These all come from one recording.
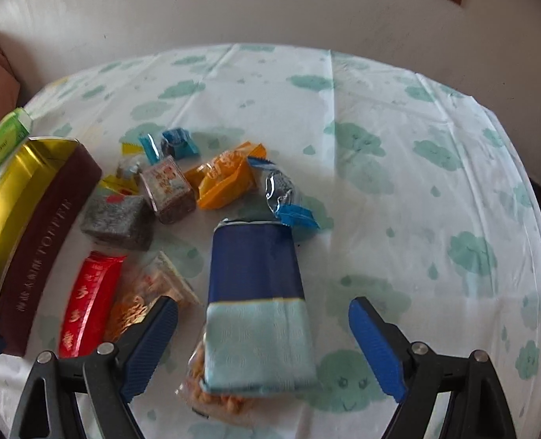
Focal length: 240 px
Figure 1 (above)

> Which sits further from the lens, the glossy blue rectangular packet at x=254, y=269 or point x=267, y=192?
Point x=267, y=192 is the more distant one.
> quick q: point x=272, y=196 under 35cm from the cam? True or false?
true
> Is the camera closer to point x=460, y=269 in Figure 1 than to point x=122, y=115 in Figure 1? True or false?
true
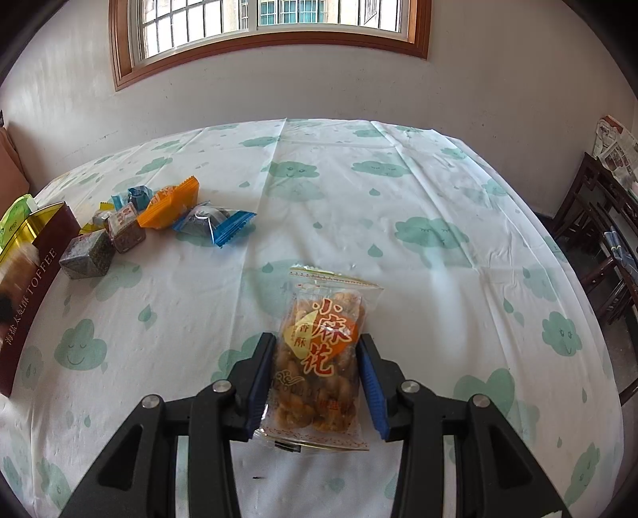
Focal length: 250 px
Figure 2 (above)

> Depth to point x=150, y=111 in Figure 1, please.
Close to 26.4cm.
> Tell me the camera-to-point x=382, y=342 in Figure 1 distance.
Looks like 7.5cm.
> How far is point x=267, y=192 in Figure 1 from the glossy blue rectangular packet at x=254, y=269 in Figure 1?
That's roughly 6.0cm.
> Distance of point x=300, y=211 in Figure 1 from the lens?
It's 16.4cm away.
